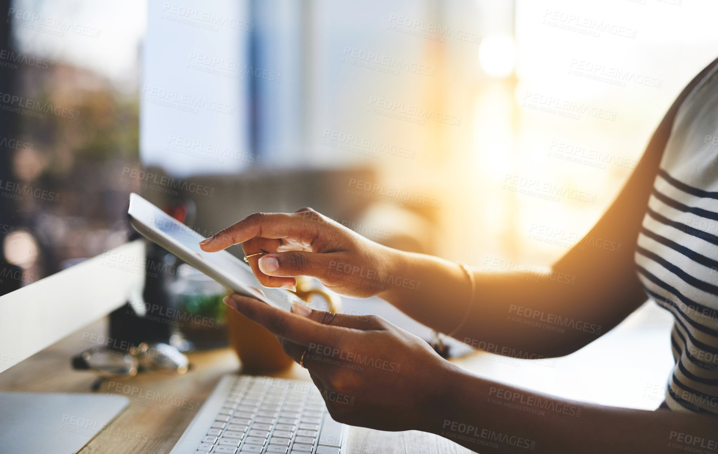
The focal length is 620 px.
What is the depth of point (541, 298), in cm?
69.6
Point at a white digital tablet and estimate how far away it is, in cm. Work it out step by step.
Pixel: (199, 257)
Endpoints: (130, 209), (289, 308)
Apparent size = √((289 − 130)² + (308 − 209)²) = 187 px
True size ≈ 15.7 cm
Depth = focal length × true size ÷ apparent size = 620 × 15.7 ÷ 187 = 52.1 cm
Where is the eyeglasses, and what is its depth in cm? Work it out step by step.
Pixel: (131, 360)
Endpoints: (72, 363), (186, 358)
Apparent size = √((186 − 72)² + (363 − 358)²) = 114 px
True size ≈ 12.5 cm
Depth = focal length × true size ÷ apparent size = 620 × 12.5 ÷ 114 = 68.0 cm
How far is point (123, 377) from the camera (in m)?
0.659
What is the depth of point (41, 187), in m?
0.547
